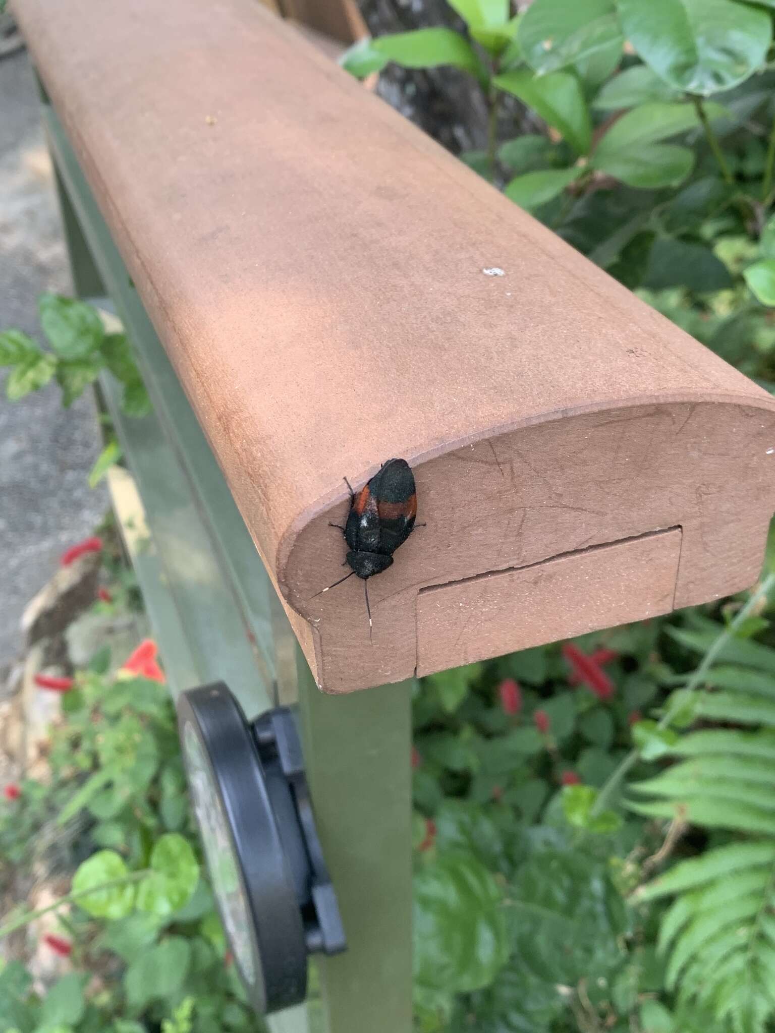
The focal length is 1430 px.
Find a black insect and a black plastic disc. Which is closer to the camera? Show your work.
Black insect: pixel (379, 523), depth ≈ 18.9 cm
Black plastic disc: pixel (243, 847), depth ≈ 29.5 cm
Comparison: 18.9 < 29.5
Closer: black insect
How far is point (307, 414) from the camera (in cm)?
20.5
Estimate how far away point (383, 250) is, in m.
0.241
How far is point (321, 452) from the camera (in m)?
0.198
